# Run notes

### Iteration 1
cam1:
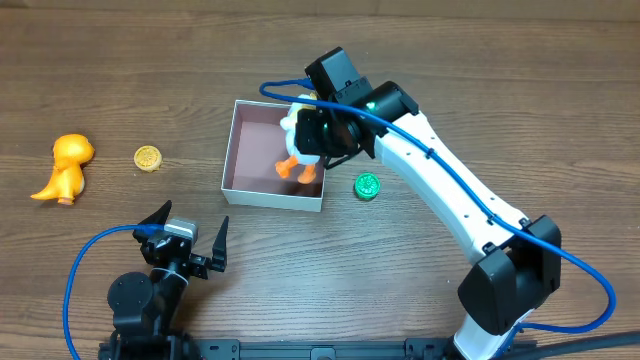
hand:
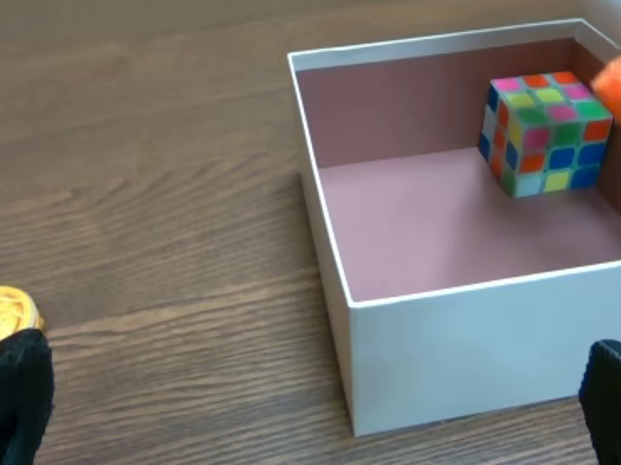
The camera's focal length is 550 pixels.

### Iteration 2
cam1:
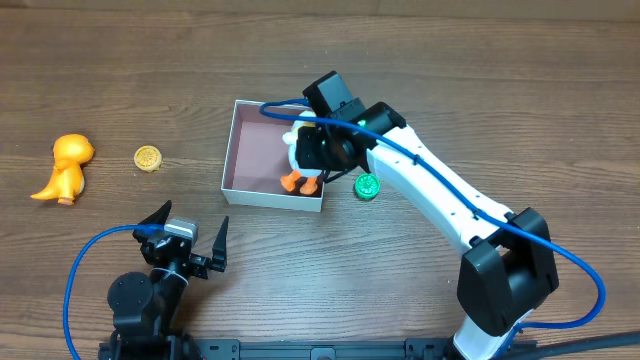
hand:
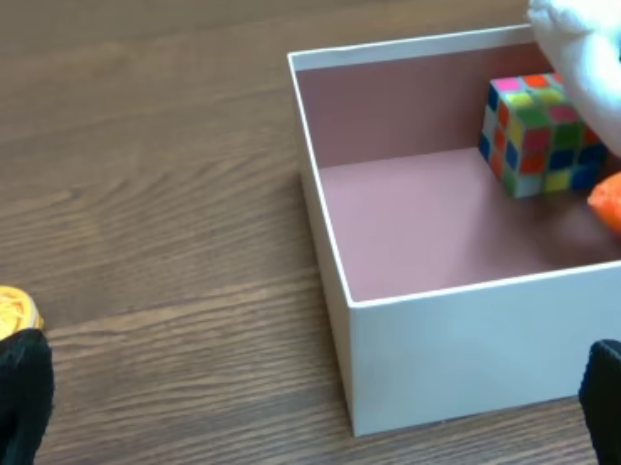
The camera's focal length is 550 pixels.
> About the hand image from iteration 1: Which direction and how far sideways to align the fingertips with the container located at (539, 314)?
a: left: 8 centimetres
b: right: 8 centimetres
b: right: 8 centimetres
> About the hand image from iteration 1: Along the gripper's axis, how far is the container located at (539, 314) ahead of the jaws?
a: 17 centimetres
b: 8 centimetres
b: 8 centimetres
